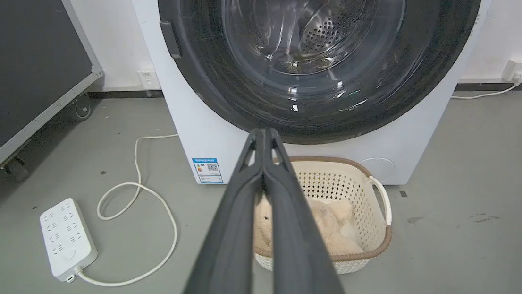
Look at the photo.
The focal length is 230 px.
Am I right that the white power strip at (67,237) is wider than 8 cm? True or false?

True.

